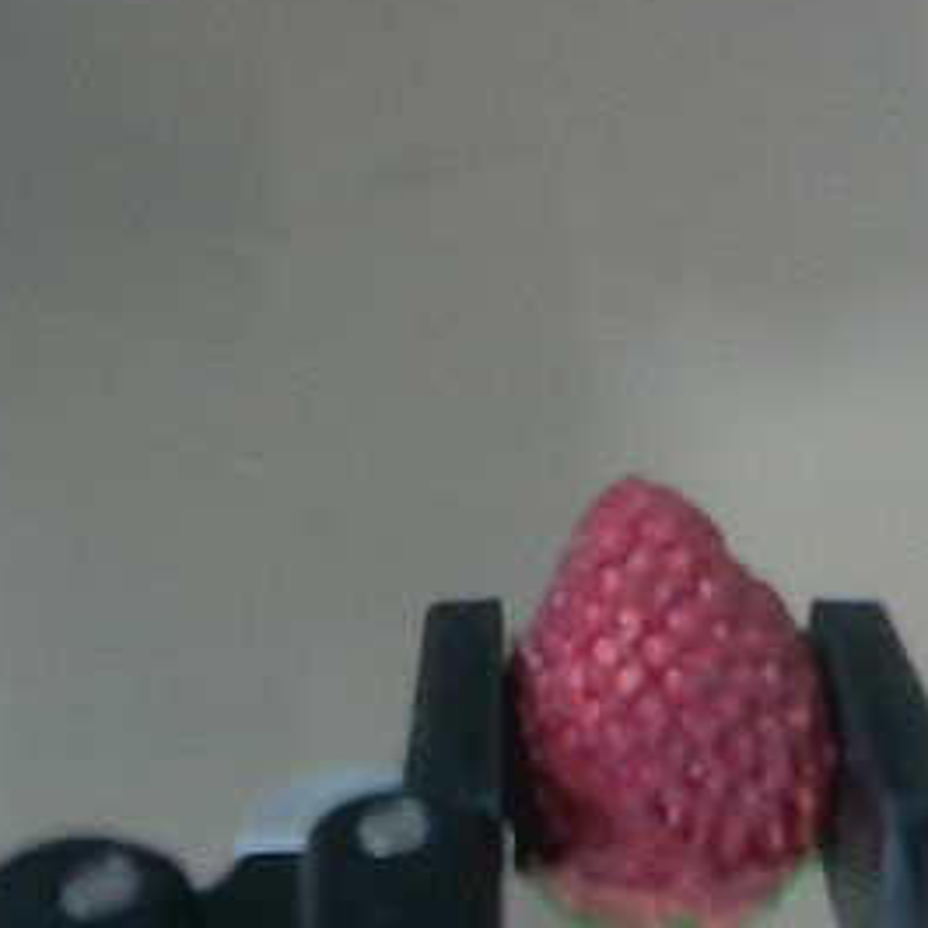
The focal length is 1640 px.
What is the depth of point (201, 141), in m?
0.176
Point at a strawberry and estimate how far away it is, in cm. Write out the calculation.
Location: (674, 730)
Opposite edges: (516, 705), (821, 705)
Span in the image = 821 - 516 = 305 px
Real span: about 2.5 cm
Depth = focal length * real span / span in the image = 1640 * 2.5 / 305 = 13.4 cm
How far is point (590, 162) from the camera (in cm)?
17.8
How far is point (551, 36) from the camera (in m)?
0.170
